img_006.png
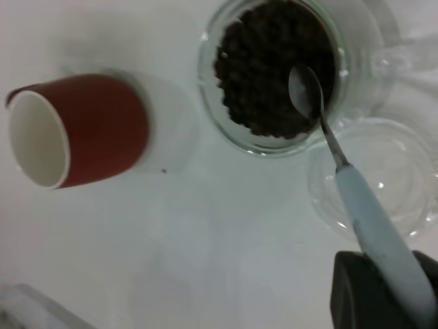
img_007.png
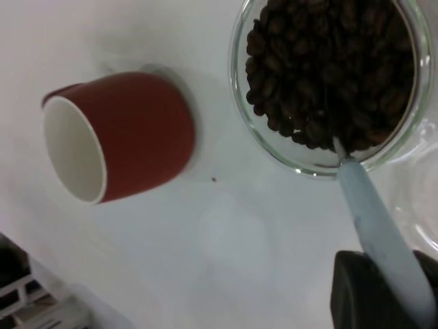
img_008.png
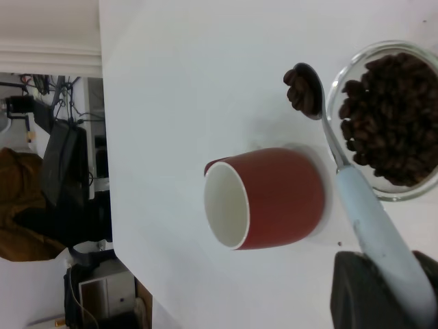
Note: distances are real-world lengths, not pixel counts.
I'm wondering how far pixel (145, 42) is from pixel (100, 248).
approx. 202.0 cm
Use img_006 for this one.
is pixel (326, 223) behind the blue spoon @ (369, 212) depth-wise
yes
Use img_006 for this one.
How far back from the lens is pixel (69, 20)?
approx. 39.9 cm
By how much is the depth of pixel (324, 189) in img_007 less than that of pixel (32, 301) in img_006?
32.0 cm
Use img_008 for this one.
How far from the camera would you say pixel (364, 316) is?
approx. 8.9 cm
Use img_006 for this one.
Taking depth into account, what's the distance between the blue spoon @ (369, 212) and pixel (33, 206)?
approx. 48.6 cm
